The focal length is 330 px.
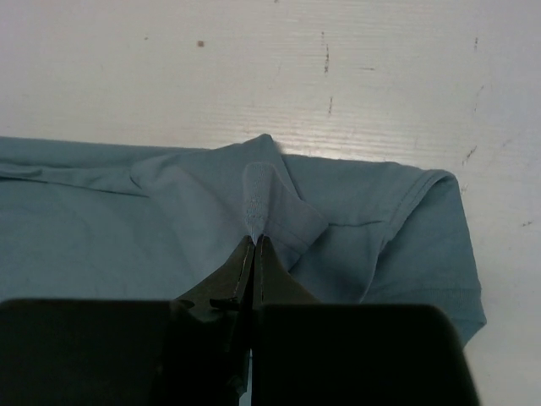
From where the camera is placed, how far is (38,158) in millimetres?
300

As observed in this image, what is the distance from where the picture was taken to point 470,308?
0.224 meters

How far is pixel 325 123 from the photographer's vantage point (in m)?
0.257

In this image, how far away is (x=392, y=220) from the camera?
0.229 metres

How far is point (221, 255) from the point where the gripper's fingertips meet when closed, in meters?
0.111

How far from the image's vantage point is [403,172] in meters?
0.237

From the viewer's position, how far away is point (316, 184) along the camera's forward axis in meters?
0.252

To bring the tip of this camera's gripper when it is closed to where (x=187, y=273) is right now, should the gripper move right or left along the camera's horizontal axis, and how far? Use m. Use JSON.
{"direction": "left", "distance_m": 0.063}

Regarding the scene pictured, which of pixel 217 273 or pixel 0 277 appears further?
pixel 0 277

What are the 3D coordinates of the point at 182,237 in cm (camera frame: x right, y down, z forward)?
(-7.2, 2.4, 27.0)

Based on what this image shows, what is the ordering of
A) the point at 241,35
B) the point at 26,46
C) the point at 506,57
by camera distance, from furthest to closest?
1. the point at 26,46
2. the point at 241,35
3. the point at 506,57

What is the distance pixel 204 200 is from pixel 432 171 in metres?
0.170

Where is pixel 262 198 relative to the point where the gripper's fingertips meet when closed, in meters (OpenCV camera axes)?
(0.002, -0.021, 0.013)

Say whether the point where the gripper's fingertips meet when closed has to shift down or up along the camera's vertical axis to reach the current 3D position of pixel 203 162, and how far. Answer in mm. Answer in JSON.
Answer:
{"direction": "up", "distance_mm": 54}

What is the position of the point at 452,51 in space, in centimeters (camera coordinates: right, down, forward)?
(13.1, -11.3, 23.6)

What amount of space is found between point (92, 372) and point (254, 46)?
286 mm

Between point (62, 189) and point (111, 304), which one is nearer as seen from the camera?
point (111, 304)

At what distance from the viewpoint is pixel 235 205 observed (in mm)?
261

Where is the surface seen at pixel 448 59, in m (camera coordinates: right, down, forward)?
(0.128, -0.107, 0.237)

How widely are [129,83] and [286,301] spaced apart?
11.60 inches

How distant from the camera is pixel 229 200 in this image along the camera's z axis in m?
0.262

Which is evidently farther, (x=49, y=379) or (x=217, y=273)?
(x=217, y=273)

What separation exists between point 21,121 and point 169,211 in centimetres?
20.2

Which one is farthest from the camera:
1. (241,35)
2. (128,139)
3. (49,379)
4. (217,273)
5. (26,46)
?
(26,46)

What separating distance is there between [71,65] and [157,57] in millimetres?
96

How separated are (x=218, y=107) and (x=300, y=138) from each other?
0.076 metres

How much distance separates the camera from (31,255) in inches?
12.35
